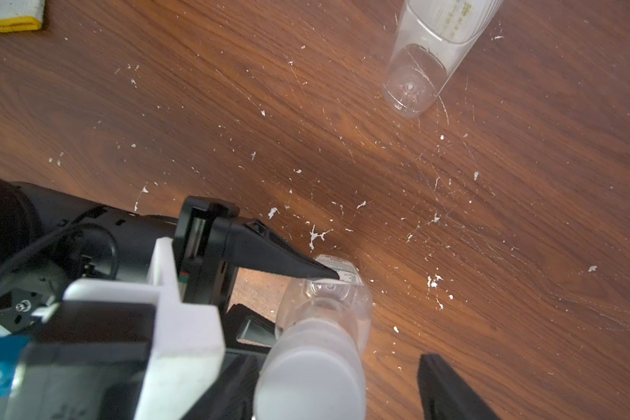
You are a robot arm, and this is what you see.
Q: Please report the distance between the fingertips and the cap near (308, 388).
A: 14 mm
